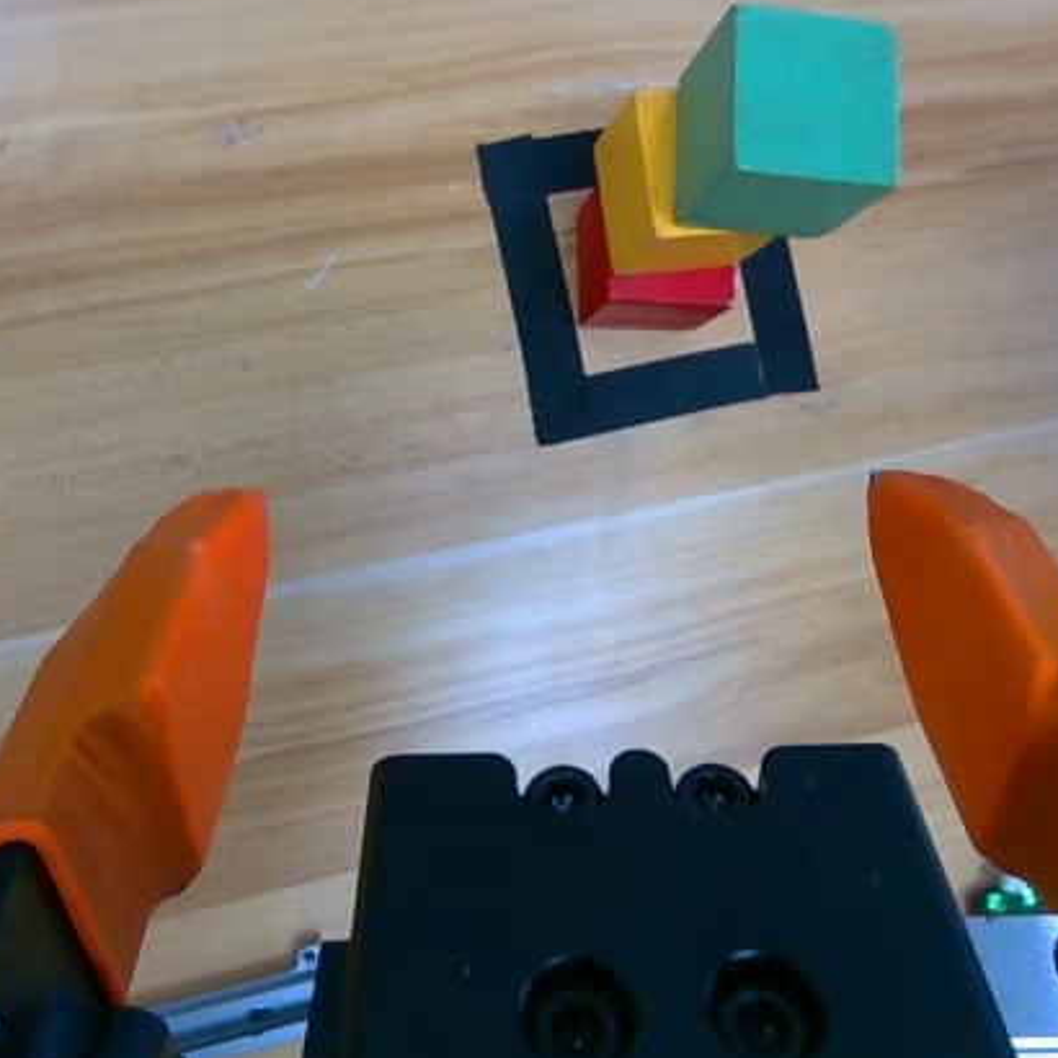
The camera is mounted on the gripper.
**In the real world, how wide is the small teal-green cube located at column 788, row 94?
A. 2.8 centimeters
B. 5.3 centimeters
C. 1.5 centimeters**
B

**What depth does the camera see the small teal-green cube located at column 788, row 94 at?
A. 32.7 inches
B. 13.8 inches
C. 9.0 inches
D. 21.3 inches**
C

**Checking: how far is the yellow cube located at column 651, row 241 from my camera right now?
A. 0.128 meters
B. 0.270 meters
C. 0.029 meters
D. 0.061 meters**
B

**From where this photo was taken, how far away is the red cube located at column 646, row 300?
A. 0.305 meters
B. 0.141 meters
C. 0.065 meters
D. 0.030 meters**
A

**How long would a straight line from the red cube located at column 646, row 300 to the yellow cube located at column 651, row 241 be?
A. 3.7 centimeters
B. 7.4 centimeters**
A

